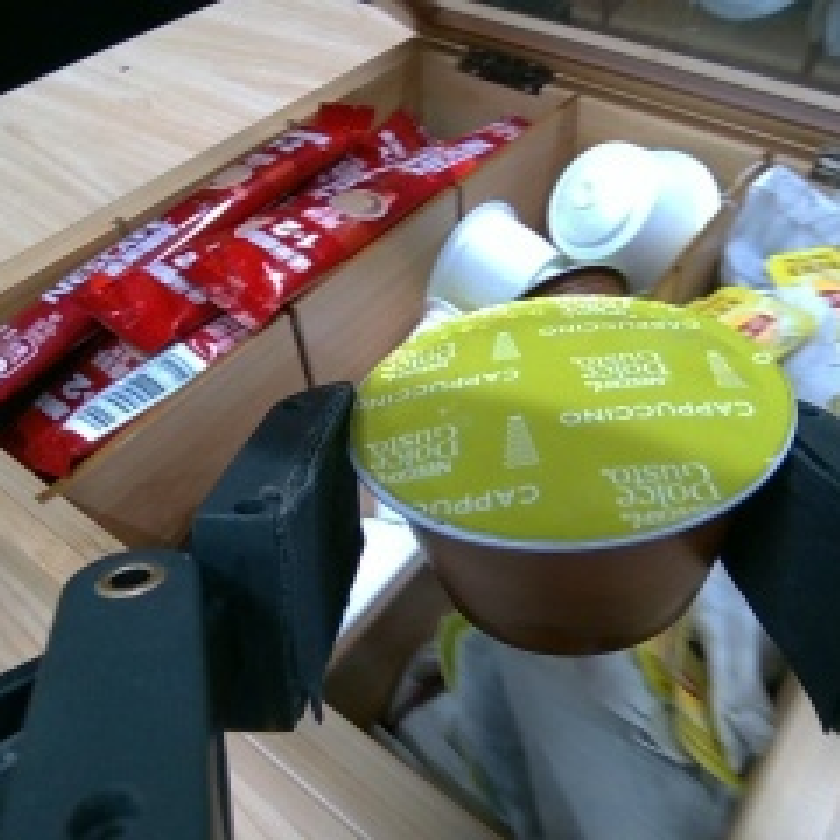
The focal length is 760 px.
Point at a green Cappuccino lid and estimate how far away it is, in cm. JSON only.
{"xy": [579, 421], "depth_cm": 8.1}
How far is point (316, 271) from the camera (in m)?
0.194
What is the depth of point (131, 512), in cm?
17.0
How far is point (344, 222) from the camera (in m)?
0.204
